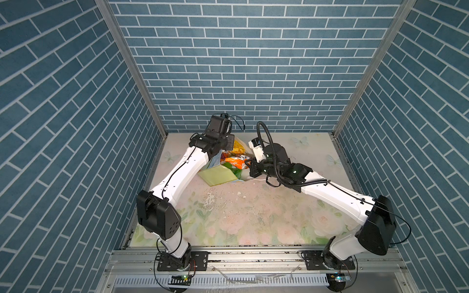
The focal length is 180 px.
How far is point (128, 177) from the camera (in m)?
0.883
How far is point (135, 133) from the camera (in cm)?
95.8
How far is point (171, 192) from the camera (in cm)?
45.8
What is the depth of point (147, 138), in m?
1.069
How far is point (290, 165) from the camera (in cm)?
61.6
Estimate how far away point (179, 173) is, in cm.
49.6
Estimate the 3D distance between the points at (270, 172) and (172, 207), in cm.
34.3
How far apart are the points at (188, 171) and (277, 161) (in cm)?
28.0
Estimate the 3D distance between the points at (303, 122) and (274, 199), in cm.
58.5
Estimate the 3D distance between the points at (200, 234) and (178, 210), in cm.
17.4
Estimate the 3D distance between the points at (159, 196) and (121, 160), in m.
0.539
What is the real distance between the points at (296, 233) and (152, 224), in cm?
63.6
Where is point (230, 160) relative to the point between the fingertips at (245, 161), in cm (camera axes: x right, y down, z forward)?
-6.3, -0.6, -1.7
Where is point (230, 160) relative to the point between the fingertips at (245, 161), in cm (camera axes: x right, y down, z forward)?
-6.4, -0.8, -1.7
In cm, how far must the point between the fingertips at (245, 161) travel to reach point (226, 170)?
9.0
